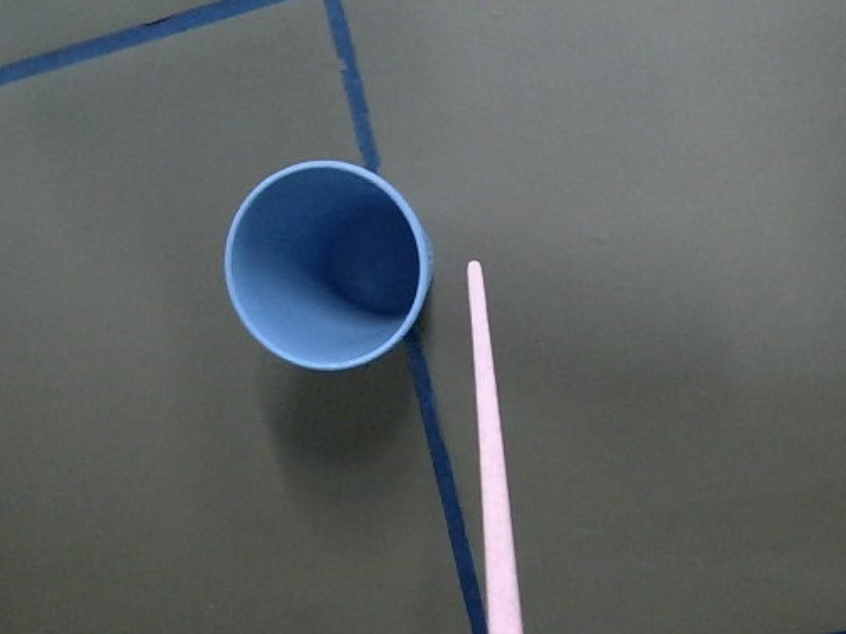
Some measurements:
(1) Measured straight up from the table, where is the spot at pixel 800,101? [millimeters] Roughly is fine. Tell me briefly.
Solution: Relative to the table, the height of the spot at pixel 800,101 is 0 mm.
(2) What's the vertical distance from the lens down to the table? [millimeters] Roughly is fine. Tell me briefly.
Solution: The camera is 407 mm above the table.
